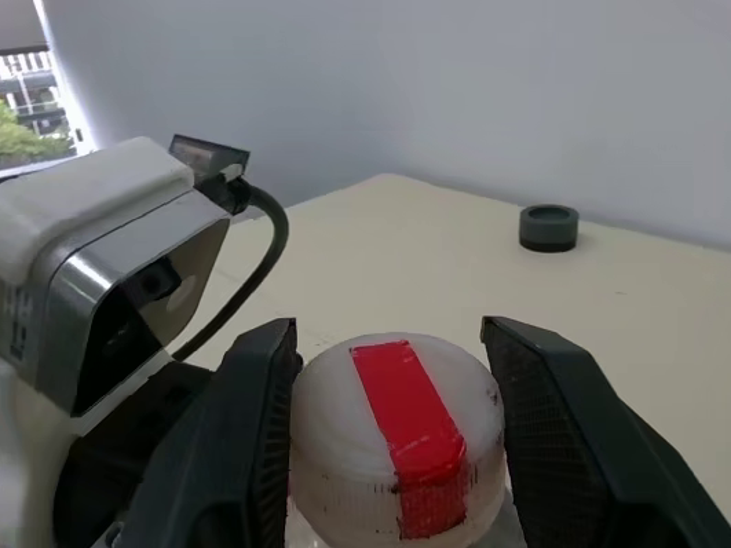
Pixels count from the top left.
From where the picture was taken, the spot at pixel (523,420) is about eight centimetres away.
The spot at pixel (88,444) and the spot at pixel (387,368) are nine centimetres apart.
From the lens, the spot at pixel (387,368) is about nine centimetres away.
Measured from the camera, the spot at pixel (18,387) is eleven centimetres away.
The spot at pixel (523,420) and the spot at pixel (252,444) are four centimetres apart.
